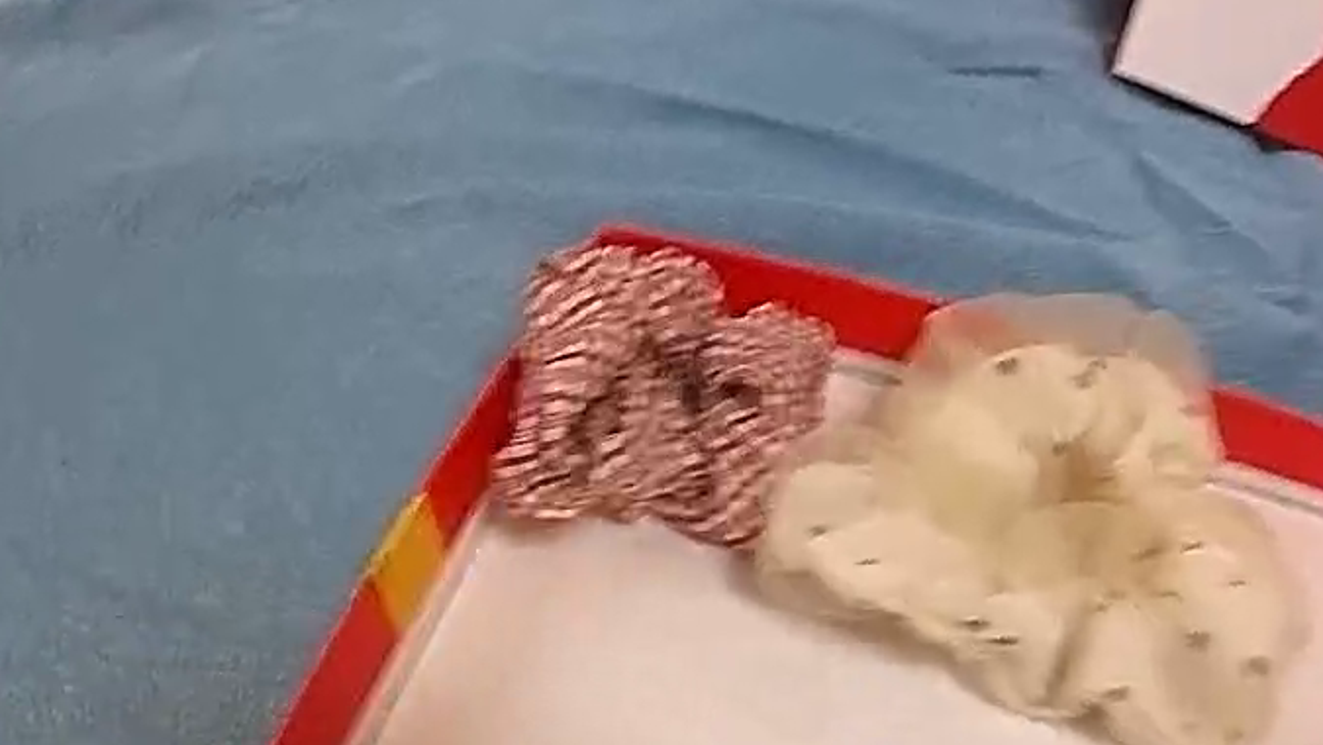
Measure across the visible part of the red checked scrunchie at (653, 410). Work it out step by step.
True size ~ 7.2 cm
Opposite edges: (507, 369), (822, 422)
Apparent size = sqrt((822 - 507)**2 + (422 - 369)**2) = 319 px
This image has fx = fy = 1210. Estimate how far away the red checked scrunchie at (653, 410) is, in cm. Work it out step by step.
Distance from the camera = focal length * true size / apparent size = 1210 * 7.2 / 319 = 27.3 cm
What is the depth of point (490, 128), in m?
0.394
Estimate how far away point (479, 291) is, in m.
0.336
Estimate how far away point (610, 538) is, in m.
0.279
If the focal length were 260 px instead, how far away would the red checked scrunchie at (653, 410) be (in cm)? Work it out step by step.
Distance from the camera = focal length * true size / apparent size = 260 * 7.2 / 319 = 5.9 cm
